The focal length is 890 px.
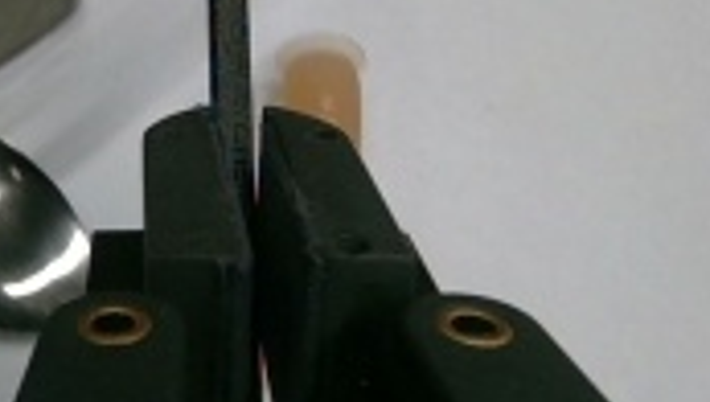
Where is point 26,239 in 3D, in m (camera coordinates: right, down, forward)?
(-0.064, 0.008, 0.167)

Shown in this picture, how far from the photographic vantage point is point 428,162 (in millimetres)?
219

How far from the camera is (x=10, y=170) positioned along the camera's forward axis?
0.17 metres

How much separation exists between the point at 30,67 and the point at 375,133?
84mm

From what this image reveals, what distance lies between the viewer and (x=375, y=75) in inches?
8.97

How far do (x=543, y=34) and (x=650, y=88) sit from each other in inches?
1.18

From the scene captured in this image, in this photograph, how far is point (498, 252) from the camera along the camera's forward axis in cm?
21.2

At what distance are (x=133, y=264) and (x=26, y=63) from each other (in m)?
0.13

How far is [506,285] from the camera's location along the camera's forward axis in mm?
209

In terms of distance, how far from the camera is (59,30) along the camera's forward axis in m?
0.21

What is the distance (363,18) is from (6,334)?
12.3 centimetres

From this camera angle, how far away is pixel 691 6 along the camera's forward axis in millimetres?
275

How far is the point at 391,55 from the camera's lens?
0.23m

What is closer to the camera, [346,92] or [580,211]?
[346,92]

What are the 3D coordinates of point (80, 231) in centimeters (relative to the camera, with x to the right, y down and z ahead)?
(-5.6, 0.7, 17.6)

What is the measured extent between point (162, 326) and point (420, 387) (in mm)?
20

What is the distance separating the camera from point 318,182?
8.9 centimetres

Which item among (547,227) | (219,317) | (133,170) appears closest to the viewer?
(219,317)

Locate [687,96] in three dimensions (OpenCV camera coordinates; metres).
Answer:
(0.085, -0.028, 0.255)

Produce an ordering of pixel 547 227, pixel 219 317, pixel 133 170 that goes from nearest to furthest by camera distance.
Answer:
pixel 219 317, pixel 133 170, pixel 547 227

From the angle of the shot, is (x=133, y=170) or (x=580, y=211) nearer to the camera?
(x=133, y=170)
